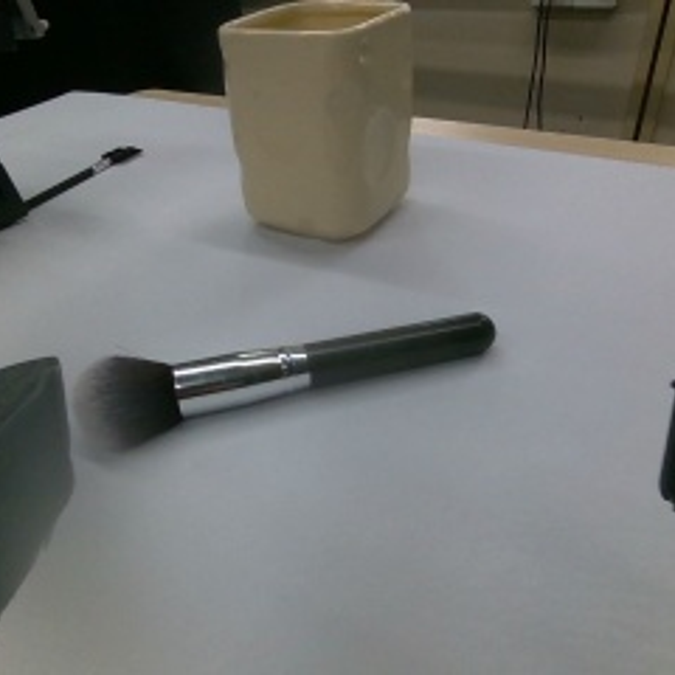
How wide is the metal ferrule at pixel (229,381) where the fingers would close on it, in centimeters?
1.8 cm
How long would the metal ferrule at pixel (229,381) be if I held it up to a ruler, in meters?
0.049 m
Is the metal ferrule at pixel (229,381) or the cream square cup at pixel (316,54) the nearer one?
the metal ferrule
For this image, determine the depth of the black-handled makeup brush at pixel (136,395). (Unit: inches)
8.7 in
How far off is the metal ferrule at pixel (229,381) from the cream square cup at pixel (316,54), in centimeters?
15.6 cm
